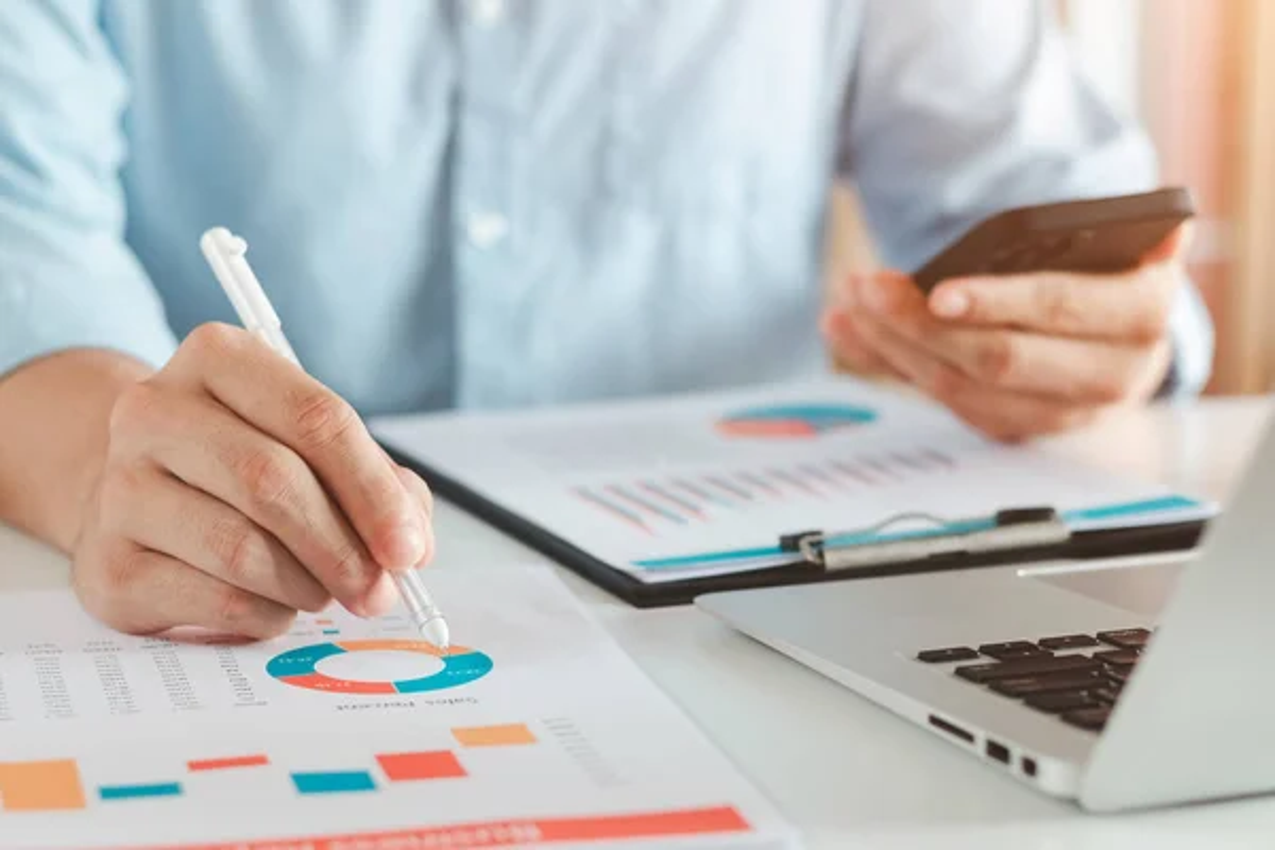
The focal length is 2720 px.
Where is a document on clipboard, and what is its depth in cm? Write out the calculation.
Location: (768, 481)
Edges: (379, 436), (1214, 506)
Size in the image = sqrt((1214 - 379)**2 + (506 - 436)**2) = 838 px
Actual size ~ 30.7 cm
Distance = focal length * actual size / size in the image = 2720 * 30.7 / 838 = 99.6 cm
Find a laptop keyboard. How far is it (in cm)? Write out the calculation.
Location: (1052, 672)
Edges: (916, 659), (1129, 674)
Size in the image = sqrt((1129 - 916)**2 + (674 - 659)**2) = 214 px
Actual size ~ 5.7 cm
Distance = focal length * actual size / size in the image = 2720 * 5.7 / 214 = 72.4 cm
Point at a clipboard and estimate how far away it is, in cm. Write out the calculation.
Location: (842, 547)
Edges: (389, 451), (1193, 547)
Size in the image = sqrt((1193 - 389)**2 + (547 - 451)**2) = 810 px
Actual size ~ 26.5 cm
Distance = focal length * actual size / size in the image = 2720 * 26.5 / 810 = 89.0 cm
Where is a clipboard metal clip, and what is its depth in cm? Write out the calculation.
Location: (929, 538)
Edges: (785, 551), (1067, 528)
Size in the image = sqrt((1067 - 785)**2 + (551 - 528)**2) = 283 px
Actual size ~ 9.3 cm
Distance = focal length * actual size / size in the image = 2720 * 9.3 / 283 = 89.4 cm
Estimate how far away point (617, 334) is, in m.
1.32
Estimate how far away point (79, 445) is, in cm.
91.2
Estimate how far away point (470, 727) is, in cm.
72.6
